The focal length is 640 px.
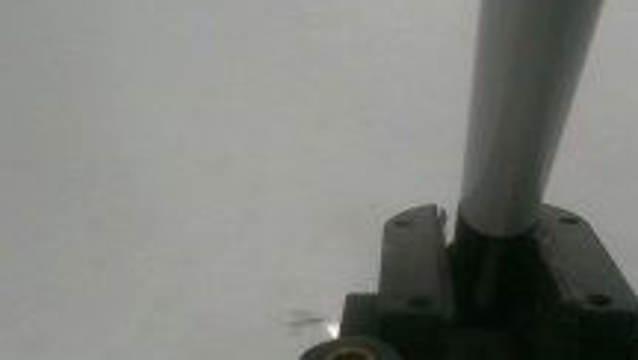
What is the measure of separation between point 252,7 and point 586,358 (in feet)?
0.579

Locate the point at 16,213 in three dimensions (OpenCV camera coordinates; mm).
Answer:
(-85, 10, 199)

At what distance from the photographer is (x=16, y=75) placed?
235 mm

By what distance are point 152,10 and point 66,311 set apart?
107mm

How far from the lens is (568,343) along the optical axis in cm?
7.1

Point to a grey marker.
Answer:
[539, 33]

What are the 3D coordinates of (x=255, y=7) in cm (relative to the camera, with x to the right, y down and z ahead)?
(-1.9, -5.6, 22.0)

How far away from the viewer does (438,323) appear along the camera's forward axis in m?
0.074

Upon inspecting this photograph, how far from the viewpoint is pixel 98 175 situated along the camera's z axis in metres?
0.198

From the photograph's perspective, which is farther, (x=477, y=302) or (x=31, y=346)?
(x=31, y=346)

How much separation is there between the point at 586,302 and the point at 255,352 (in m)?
0.100

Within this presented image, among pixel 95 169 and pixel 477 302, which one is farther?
pixel 95 169

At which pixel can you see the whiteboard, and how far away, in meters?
[95, 137], 0.207 meters

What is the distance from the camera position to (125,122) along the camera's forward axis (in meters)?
0.207

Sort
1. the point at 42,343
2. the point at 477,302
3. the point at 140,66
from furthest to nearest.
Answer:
the point at 140,66
the point at 42,343
the point at 477,302

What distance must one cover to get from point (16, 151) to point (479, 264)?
0.169 m

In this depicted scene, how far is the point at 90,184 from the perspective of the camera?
197 millimetres

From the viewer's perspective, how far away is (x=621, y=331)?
6.9cm

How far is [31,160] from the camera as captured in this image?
0.210 meters
